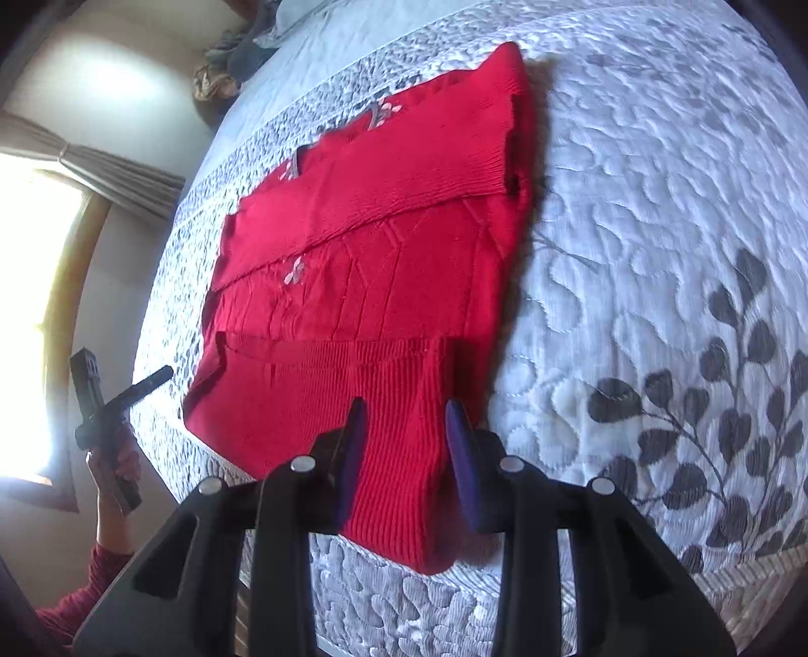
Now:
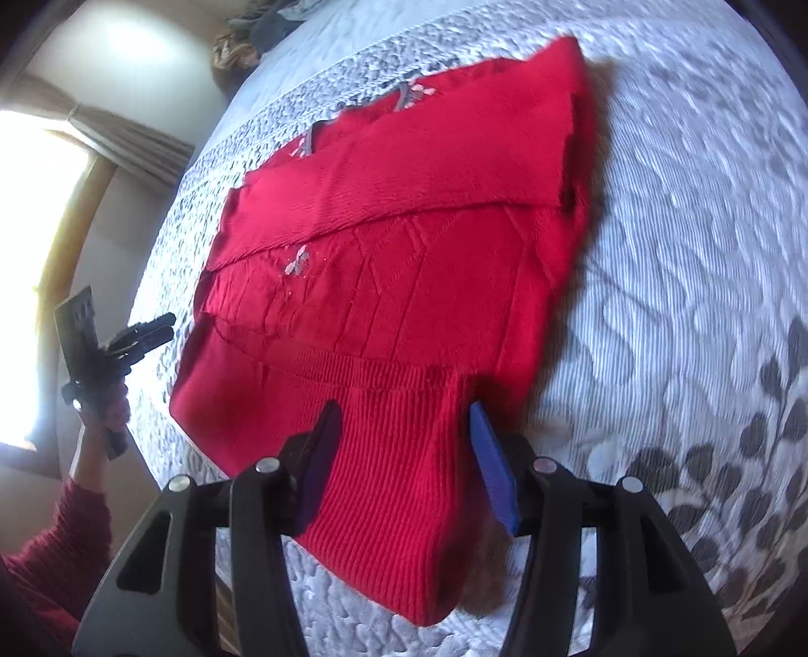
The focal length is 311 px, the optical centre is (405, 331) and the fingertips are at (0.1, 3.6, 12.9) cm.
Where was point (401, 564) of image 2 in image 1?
[400, 509]
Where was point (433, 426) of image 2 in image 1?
[418, 385]
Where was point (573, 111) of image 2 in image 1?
[513, 110]
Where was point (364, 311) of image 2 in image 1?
[354, 303]
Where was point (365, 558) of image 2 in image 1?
[368, 511]
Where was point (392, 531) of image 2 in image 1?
[390, 481]
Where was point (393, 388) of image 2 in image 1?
[382, 360]
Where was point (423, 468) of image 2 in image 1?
[413, 420]
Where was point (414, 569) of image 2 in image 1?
[411, 510]
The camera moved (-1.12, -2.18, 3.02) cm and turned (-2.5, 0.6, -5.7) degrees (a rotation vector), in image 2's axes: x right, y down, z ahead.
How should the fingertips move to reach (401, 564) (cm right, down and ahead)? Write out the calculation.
In image 1: (400, 509)
Lens distortion: too large to triangulate
Estimated depth: about 11.6 cm
Right of the camera: about -0.2 cm
Down from the camera: about 10.9 cm
Offset = (right, down, depth) - fingertips = (-0.2, 10.9, 11.6) - (0.1, 3.6, 12.9) = (-0.3, 7.3, -1.3) cm
If I closed now, would that point be between the fingertips? no
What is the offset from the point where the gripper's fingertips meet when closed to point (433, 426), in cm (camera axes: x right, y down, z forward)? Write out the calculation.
In image 1: (418, 385)
Lens distortion: small
Corrected for the turn = (418, 385) rotated by (2.5, -0.6, 5.7) degrees = (410, 372)
Shift in y = 372 - 426 = -54 px
Pixels from centre = 372 - 331 = 41 px
Depth = (focal length * move down - pixels from centre * move ahead) / shift = (311 * (-2.18) - 41 * 3.02) / (-54) = (-677.98 - 123.82) / (-54) = -801.8 / (-54) = 14.8 cm
Right of the camera: about 1.4 cm
Down from the camera: about 4.7 cm
Offset = (right, down, depth) - fingertips = (1.4, 4.7, 14.8) - (0.1, 3.6, 12.9) = (1.3, 1.1, 1.9) cm
If I closed now, would that point be between the fingertips? no
